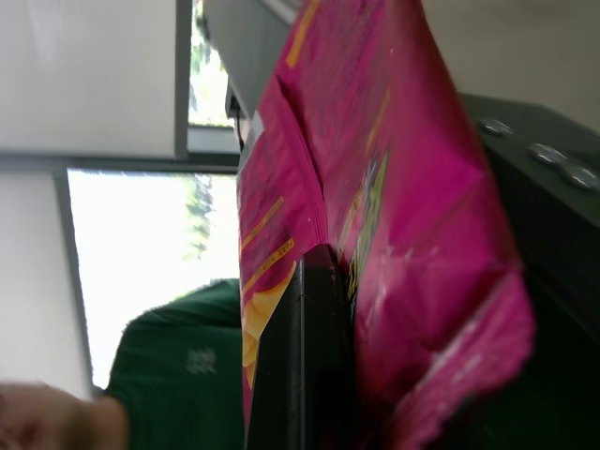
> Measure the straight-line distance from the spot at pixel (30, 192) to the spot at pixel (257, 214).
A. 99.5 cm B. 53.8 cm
A.
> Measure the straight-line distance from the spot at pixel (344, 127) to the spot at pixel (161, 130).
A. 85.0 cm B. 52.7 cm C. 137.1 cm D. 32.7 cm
A.
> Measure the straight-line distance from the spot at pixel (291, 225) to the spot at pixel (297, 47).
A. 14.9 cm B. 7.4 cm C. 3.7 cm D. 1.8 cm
B.
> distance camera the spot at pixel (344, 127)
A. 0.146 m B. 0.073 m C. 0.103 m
C.
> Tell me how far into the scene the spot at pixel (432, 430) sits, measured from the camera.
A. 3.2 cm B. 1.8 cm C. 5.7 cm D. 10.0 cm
C.
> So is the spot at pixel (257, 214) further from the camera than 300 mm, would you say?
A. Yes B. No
B.
